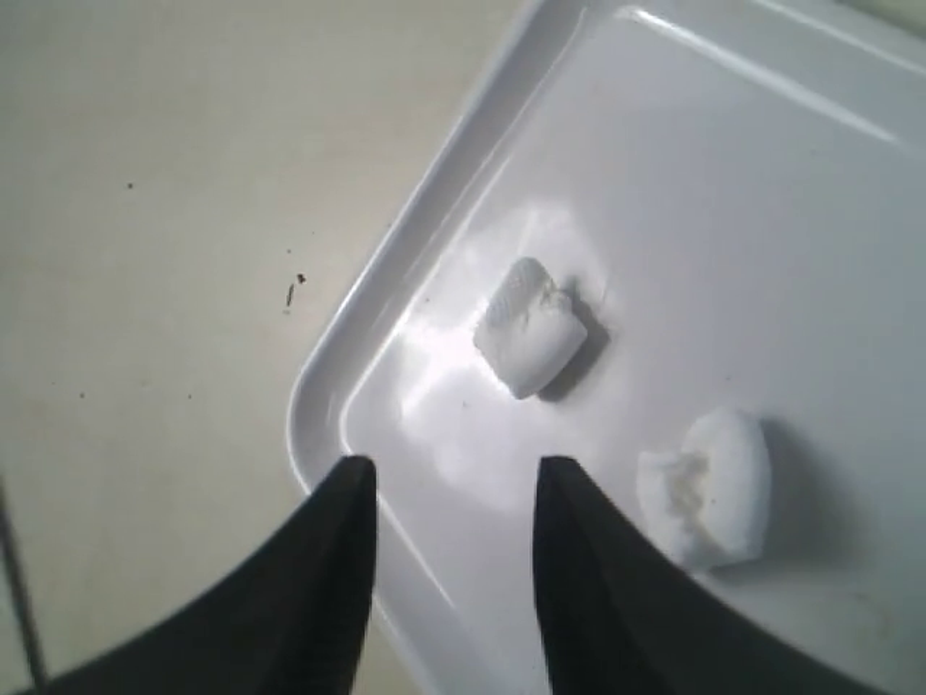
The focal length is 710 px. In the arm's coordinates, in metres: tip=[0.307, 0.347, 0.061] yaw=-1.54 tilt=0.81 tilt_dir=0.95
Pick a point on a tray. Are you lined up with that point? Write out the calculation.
Tray: at (705, 162)
Going straight down, the gripper lands at: (634, 473)
Offset right in the picture ~ 0.017 m
Offset up in the picture ~ 0.076 m
Picture right, in the arm's axes = (cos(yaw), sin(yaw)) = (cos(-1.54), sin(-1.54)) = (0.031, -1.000)
Picture up, in the arm's axes = (-sin(yaw), cos(yaw)) = (1.000, 0.031)
Move = offset right * picture right + offset up * picture up = 0.017 * (0.031, -1.000) + 0.076 * (1.000, 0.031) = (0.077, -0.015) m
New position = tip + move = (0.307, 0.347) + (0.077, -0.015) = (0.384, 0.332) m
Length of the move = sqrt(0.077**2 + (-0.015)**2) = 0.078 m
Lined up (within 0.02 m)? 0.078 >= 0.02, so no
